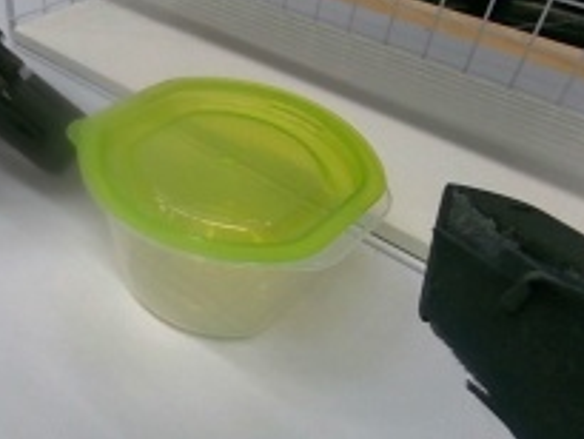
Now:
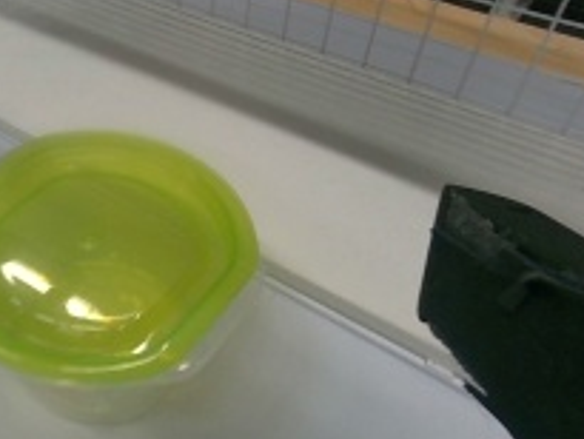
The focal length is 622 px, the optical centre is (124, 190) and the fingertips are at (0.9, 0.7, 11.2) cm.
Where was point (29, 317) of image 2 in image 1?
[170, 211]
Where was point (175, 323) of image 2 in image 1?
[307, 229]
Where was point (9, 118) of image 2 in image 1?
[126, 83]
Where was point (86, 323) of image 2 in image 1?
[219, 221]
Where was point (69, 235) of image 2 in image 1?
[202, 157]
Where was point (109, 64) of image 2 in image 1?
[220, 50]
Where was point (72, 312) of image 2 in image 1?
[206, 212]
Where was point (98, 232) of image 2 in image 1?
[229, 158]
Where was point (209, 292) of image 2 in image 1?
[338, 208]
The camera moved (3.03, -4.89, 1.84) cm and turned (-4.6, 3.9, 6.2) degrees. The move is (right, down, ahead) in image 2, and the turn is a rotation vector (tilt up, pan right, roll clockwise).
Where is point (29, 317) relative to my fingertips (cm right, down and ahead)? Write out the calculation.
In image 1: (170, 211)
Lens distortion: small
With the camera's turn undone = (170, 211) rotated by (4.6, -3.9, -6.2) degrees = (127, 158)
Parallax in y = 158 − 317 = -159 px
Pixels from centre = 158 − 190 = -32 px
Depth = (focal length × move down − pixels from centre × move ahead) ÷ parallax = (622 × (-4.89) − (-32) × 1.84) ÷ (-159) = (-3041.58 − (-58.88)) ÷ (-159) = -2982.7 ÷ (-159) = 18.8 cm
Right of the camera = (x − centre x) × depth ÷ focal length = (29 − 124) × 18.8 ÷ 622 = -2.9 cm
Down from the camera = (y − centre y) × depth ÷ focal length = (317 − 190) × 18.8 ÷ 622 = 3.8 cm
Offset = (right, down, depth) − fingertips = (-2.9, 3.8, 18.8) − (0.9, 0.7, 11.2) = (-3.8, 3.1, 7.6) cm
Would closing now pinch that exact spot? no
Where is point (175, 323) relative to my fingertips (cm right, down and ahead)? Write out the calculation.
In image 1: (307, 229)
Lens distortion: small
With the camera's turn undone = (307, 229) rotated by (4.6, -3.9, -6.2) degrees = (262, 161)
Parallax in y = 161 − 323 = -162 px
Pixels from centre = 161 − 190 = -29 px
Depth = (focal length × move down − pixels from centre × move ahead) ÷ parallax = (622 × (-4.89) − (-29) × 1.84) ÷ (-162) = (-3041.58 − (-53.36)) ÷ (-162) = -2988.22 ÷ (-162) = 18.4 cm
Right of the camera = (x − centre x) × depth ÷ focal length = (175 − 124) × 18.4 ÷ 622 = 1.5 cm
Down from the camera = (y − centre y) × depth ÷ focal length = (323 − 190) × 18.4 ÷ 622 = 3.9 cm
Offset = (right, down, depth) − fingertips = (1.5, 3.9, 18.4) − (0.9, 0.7, 11.2) = (0.6, 3.2, 7.2) cm
Would closing now pinch that exact spot? no
